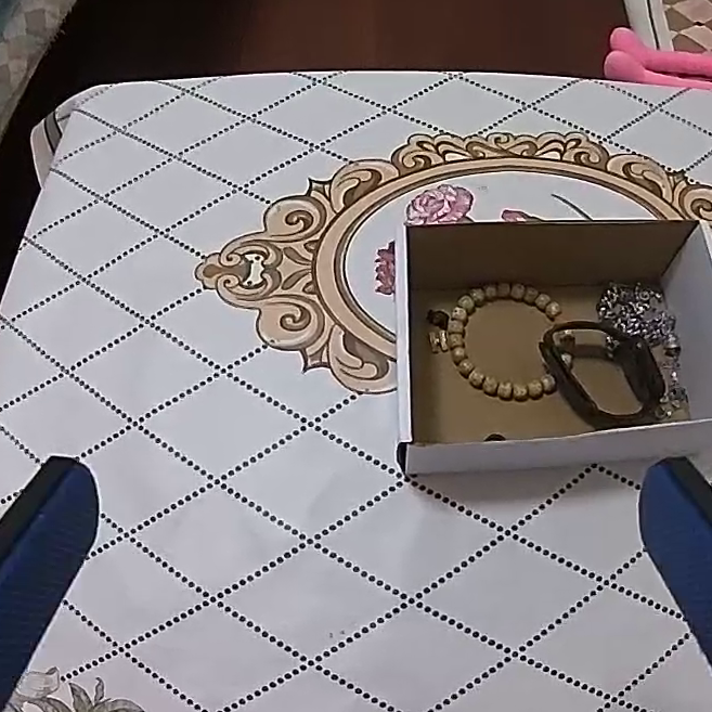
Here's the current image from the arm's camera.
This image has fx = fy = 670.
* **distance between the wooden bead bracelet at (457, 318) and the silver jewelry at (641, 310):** 0.118 meters
